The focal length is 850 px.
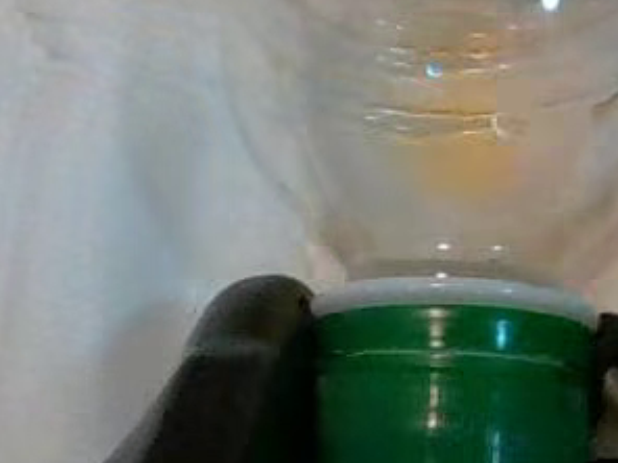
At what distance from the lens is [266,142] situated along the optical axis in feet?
0.404

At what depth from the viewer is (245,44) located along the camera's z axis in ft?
0.420

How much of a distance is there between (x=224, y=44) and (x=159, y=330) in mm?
43

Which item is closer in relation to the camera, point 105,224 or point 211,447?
point 211,447

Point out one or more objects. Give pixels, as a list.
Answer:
- clear bottle (460, 57)

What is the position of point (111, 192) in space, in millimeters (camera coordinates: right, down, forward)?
(-27, -5, 122)

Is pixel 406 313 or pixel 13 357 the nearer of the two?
pixel 406 313

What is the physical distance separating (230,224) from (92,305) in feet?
0.067

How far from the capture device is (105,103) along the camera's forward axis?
0.417 ft

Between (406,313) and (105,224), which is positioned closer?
(406,313)

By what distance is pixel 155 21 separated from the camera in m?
0.131

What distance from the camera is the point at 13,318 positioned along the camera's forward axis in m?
0.118

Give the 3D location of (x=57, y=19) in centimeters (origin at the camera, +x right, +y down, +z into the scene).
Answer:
(-3.7, -3.1, 13.3)

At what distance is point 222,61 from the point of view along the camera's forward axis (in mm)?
127

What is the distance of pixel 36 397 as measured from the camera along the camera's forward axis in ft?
0.372

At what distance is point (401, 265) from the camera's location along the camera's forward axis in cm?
10.4

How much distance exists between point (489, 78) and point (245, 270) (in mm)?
40

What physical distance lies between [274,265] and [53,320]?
0.029m
